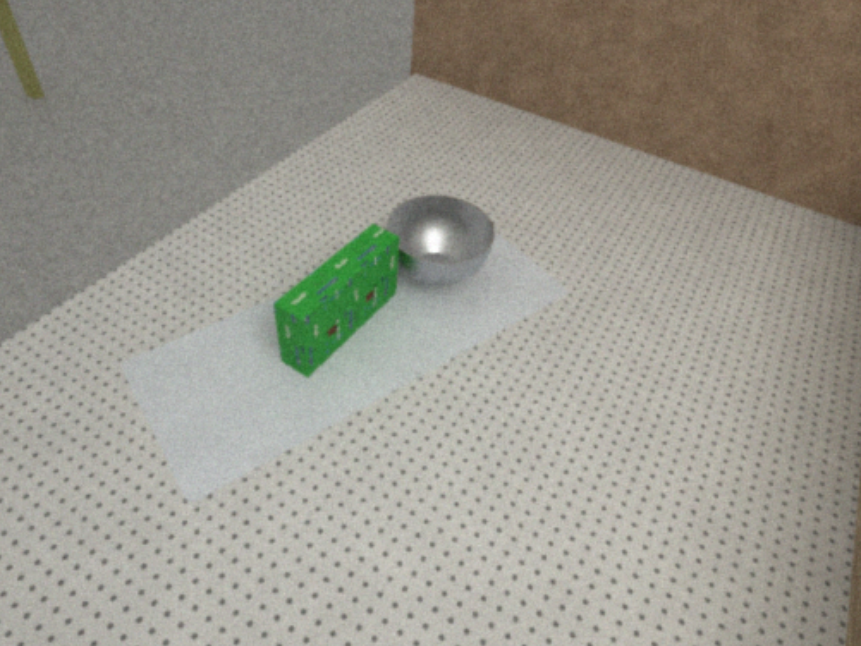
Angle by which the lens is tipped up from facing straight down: 42°
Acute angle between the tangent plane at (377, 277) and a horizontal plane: 90°
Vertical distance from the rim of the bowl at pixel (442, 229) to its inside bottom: 7 centimetres
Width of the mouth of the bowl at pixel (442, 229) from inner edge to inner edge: 14 centimetres
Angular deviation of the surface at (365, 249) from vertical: 89°
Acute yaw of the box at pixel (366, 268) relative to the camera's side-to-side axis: 57°
